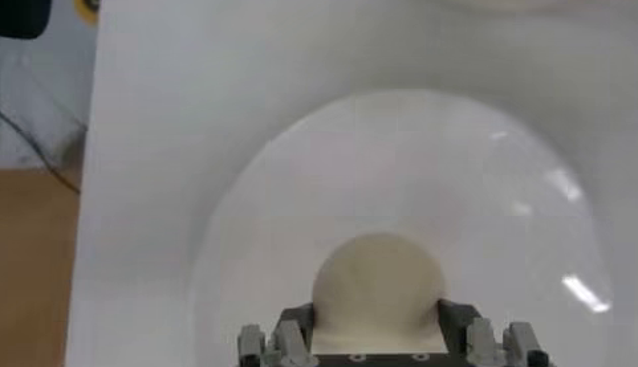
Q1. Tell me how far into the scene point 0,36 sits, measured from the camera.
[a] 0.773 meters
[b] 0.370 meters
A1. a

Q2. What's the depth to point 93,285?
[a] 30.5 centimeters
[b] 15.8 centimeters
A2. a

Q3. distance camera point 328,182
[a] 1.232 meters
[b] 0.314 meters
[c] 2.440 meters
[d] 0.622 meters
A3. b

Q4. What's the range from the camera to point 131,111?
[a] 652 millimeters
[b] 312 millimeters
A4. b

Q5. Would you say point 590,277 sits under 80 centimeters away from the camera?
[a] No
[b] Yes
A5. b

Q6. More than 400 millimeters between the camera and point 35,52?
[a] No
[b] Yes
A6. b

